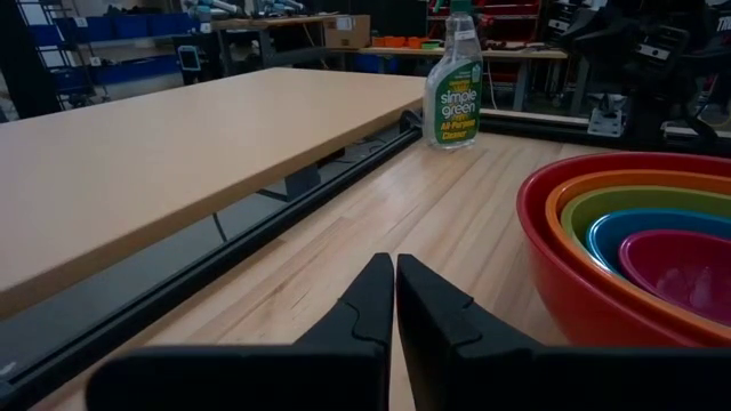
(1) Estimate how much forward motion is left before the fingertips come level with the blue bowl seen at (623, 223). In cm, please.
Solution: Approximately 18.1cm.
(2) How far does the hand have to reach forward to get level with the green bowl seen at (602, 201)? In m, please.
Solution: 0.197m or so.
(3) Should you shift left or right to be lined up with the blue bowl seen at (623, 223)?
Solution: It's right for the blue bowl seen at (623, 223).
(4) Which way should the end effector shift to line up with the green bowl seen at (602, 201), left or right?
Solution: From what I can see, right.
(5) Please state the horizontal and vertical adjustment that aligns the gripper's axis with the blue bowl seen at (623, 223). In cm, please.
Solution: The gripper should go 19.6cm right and 5.7cm down.
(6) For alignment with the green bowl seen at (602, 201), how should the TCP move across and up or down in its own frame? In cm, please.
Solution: It's 18.6cm right and 4.4cm down.
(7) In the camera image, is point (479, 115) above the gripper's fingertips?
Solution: Yes.
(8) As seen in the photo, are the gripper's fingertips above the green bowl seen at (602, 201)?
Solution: No.
